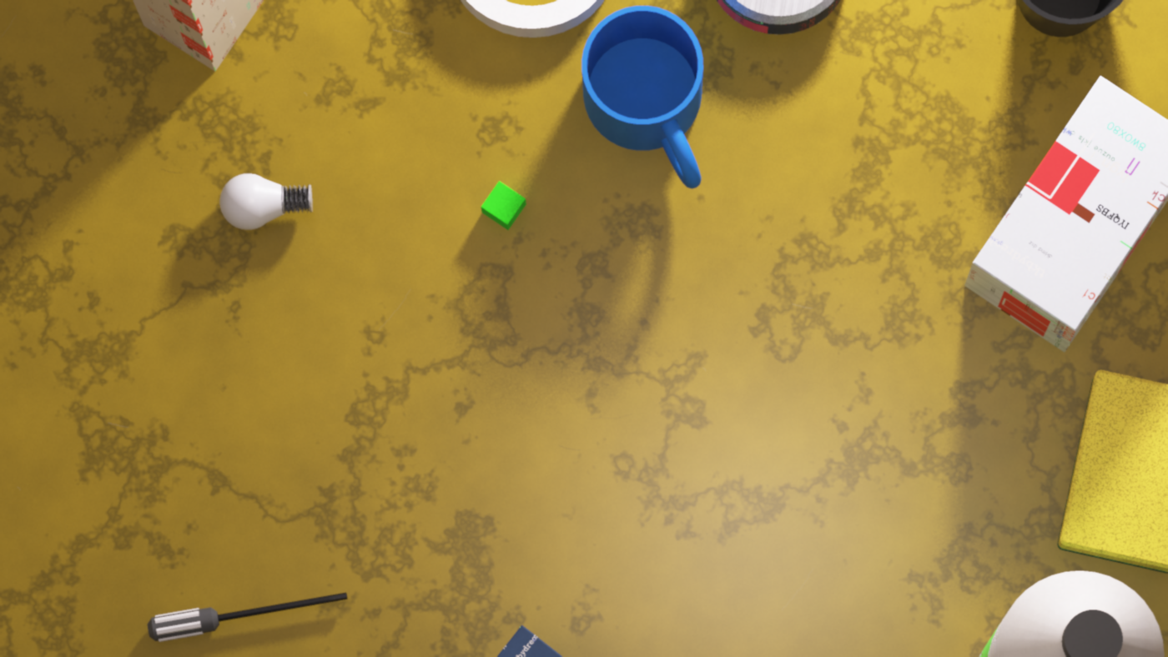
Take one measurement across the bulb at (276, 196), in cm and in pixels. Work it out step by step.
Physical size ≈ 5.3 cm
Opposite edges: (220, 205), (312, 192)
Size in the image = √((312 - 220)² + (205 - 192)²) = 93 px
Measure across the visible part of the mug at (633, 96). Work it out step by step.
Physical size ≈ 6.7 cm
Opposite edges: (583, 96), (701, 98)
Size in the image = √((701 - 583)² + (98 - 96)²) = 118 px
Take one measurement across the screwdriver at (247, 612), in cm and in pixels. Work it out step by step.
Physical size ≈ 11.5 cm
Opposite edges: (149, 630), (347, 595)
Size in the image = √((347 - 149)² + (630 - 595)²) = 201 px
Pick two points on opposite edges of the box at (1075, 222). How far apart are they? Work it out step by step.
Physical size ≈ 14.4 cm
Opposite edges: (1012, 316), (1152, 110)
Size in the image = √((1152 - 1012)² + (316 - 110)²) = 249 px
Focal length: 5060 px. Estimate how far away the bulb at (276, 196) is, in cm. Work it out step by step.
Depth = focal length · physical size / size in the image = 5060 · 5.3 / 93 = 288.4 cm
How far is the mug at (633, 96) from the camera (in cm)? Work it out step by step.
Depth = focal length · physical size / size in the image = 5060 · 6.7 / 118 = 287.3 cm
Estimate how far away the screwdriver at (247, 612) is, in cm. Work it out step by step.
Depth = focal length · physical size / size in the image = 5060 · 11.5 / 201 = 289.5 cm
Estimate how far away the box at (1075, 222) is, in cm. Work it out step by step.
Depth = focal length · physical size / size in the image = 5060 · 14.4 / 249 = 292.6 cm
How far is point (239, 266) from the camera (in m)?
2.939
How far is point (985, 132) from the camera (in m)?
2.947
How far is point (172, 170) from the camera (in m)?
2.949
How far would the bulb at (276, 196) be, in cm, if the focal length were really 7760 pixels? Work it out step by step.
Depth = focal length · physical size / size in the image = 7760 · 5.3 / 93 = 442.2 cm
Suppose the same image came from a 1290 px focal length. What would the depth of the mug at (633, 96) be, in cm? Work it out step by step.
Depth = focal length · physical size / size in the image = 1290 · 6.7 / 118 = 73.2 cm
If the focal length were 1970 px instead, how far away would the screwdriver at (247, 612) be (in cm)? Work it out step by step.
Depth = focal length · physical size / size in the image = 1970 · 11.5 / 201 = 112.7 cm
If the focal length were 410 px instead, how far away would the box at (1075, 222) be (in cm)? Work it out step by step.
Depth = focal length · physical size / size in the image = 410 · 14.4 / 249 = 23.7 cm
